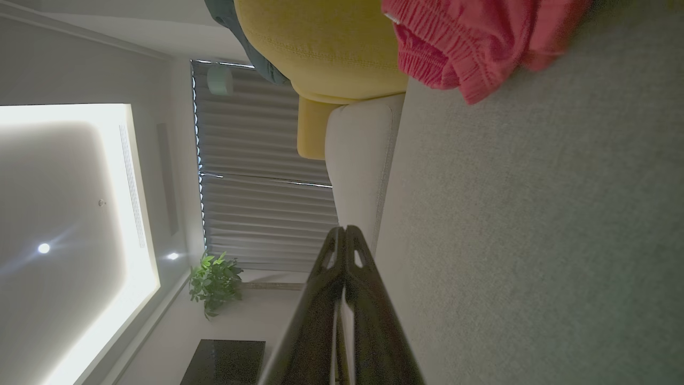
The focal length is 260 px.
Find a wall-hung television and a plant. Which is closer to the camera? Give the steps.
Wall-hung television: pixel (226, 360), depth ≈ 270.7 cm
Plant: pixel (215, 279), depth ≈ 337.8 cm
Compare the depths: 270.7 < 337.8
Closer: wall-hung television
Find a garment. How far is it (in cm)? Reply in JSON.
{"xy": [466, 39], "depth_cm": 13.8}
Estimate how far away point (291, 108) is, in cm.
350.5
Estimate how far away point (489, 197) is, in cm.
17.3
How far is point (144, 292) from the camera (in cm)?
297.3
